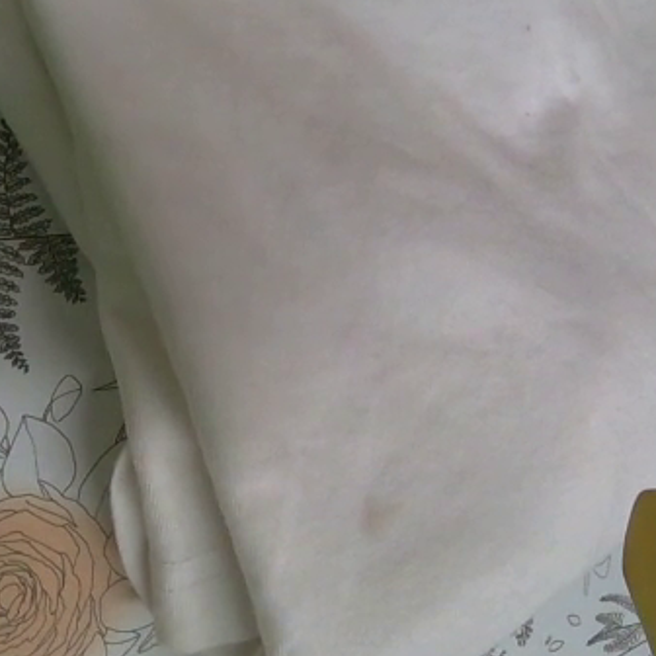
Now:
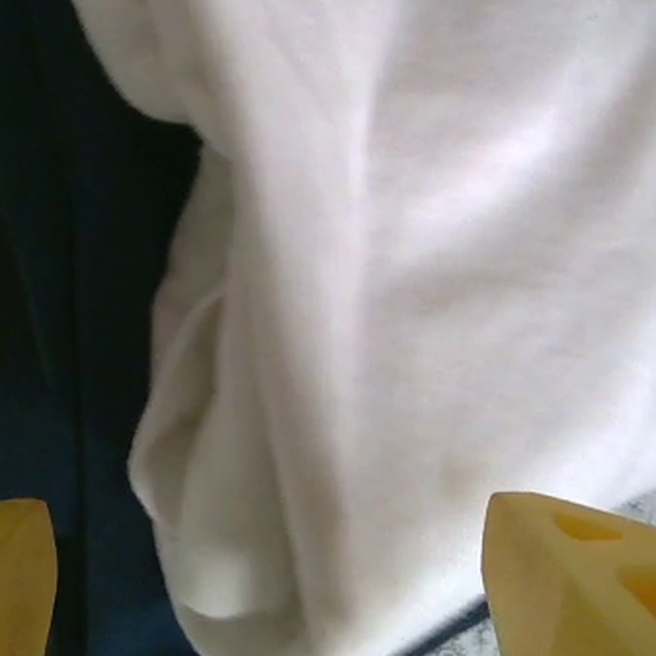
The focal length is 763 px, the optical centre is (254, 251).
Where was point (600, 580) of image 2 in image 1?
on the gripper
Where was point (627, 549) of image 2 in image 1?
on the gripper
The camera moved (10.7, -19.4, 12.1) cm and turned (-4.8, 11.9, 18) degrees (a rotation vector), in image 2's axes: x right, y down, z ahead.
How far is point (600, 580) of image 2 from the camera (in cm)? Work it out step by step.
In image 1: it moves with the camera, so can't triangulate
Estimated depth ≈ 6.8 cm
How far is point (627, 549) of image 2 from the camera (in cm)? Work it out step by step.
In image 1: it moves with the camera, so can't triangulate
Estimated depth ≈ 7.3 cm
